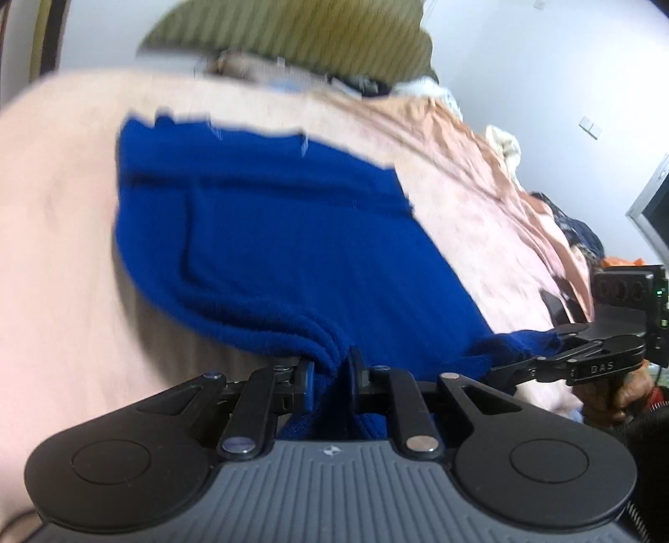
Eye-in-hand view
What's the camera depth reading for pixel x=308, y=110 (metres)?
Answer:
about 0.682 m
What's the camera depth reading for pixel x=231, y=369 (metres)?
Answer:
about 0.202 m
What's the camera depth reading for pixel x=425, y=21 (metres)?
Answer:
about 1.522 m
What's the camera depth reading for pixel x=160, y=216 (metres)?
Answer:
about 0.256 m
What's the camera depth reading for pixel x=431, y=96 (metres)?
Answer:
about 0.943 m
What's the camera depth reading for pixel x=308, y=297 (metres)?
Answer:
about 0.262 m
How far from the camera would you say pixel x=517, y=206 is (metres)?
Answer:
about 0.756 m
